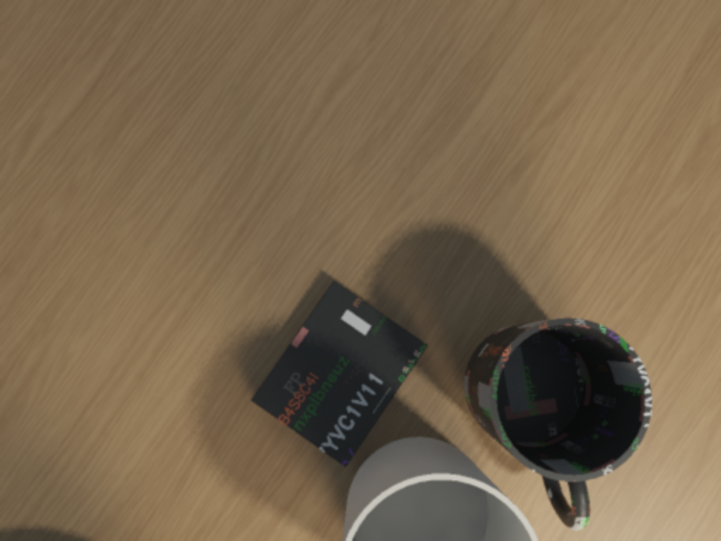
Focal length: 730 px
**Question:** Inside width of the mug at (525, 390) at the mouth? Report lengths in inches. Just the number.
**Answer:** 3.1

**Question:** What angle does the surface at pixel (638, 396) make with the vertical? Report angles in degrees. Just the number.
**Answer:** 2

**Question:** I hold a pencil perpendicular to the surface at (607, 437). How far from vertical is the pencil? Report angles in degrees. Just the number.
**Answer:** 89

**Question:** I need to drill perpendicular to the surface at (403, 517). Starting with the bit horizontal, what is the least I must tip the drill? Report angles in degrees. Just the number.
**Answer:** 90

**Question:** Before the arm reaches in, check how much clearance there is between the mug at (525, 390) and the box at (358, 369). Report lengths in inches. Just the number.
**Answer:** 1.2

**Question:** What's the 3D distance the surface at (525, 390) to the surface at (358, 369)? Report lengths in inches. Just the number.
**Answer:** 4.5

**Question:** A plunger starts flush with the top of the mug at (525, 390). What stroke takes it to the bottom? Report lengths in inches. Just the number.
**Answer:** 4.2

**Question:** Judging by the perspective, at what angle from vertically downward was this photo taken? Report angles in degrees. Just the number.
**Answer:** 5

